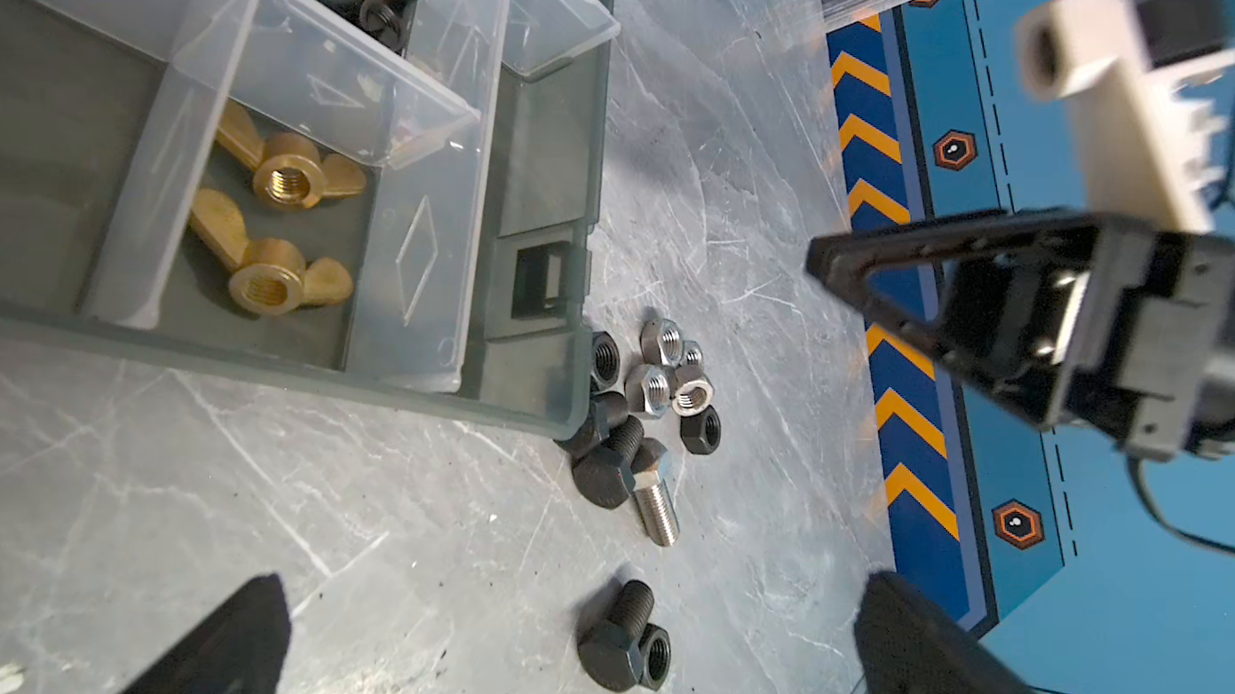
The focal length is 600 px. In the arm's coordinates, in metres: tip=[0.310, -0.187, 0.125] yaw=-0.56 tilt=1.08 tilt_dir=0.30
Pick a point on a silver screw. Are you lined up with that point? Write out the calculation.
Silver screw: pixel (653, 502)
Going straight down, the gripper lands at: (251, 543)
Offset right in the image ≈ 0.179 m
Offset up in the image ≈ -0.003 m
Image right, in the arm's axes = (cos(yaw), sin(yaw)) = (cos(-0.56), sin(-0.56)) = (0.847, -0.531)
Image up, in the arm's axes = (-sin(yaw), cos(yaw)) = (0.531, 0.847)
Move = offset right × image right + offset up × image up = 0.179 × (0.847, -0.531) + (-0.003) × (0.531, 0.847) = (0.150, -0.098) m
Target = tip + move = (0.310, -0.187) + (0.150, -0.098) = (0.460, -0.285) m
Length of the move = √(0.150² + (-0.098)²) = 0.179 m
Lined up (within 0.02 m)? 0.179 ≥ 0.02, so no
